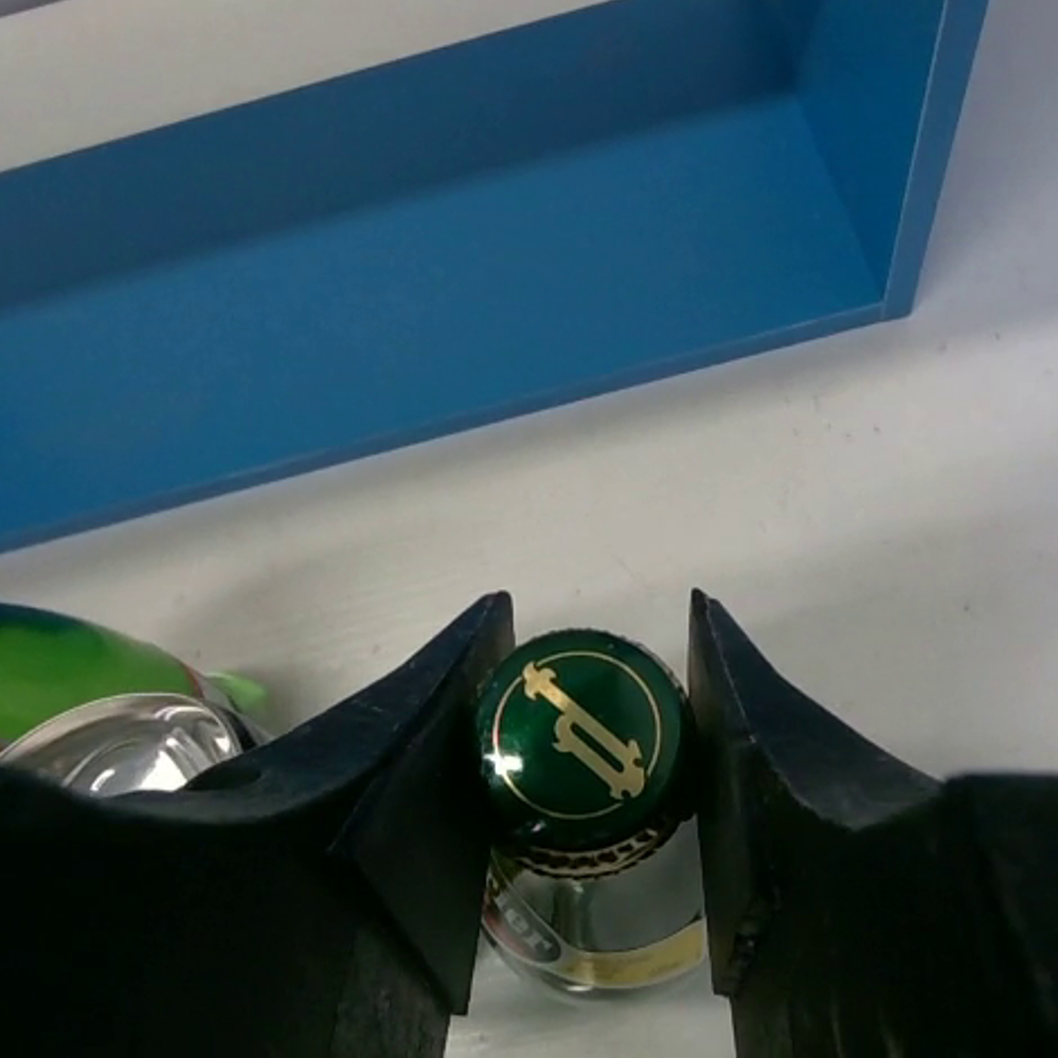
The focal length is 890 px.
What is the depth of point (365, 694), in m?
0.099
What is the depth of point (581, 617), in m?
0.300
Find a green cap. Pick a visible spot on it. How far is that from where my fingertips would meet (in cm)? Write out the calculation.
Where the fingertips would meet: at (599, 623), depth ≈ 14.9 cm
Green cap: at (584, 732), depth ≈ 10.4 cm
Ahead = object depth - fingertip depth = 10.4 - 14.9 = -4.5 cm
Right of the fingertips ≈ 0.0 cm
Down from the fingertips ≈ 0.7 cm
Total distance = √(ahead² + right² + down²) = √((-4.5)² + 0.0² + 0.7²) = 4.6 cm
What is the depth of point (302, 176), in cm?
38.8
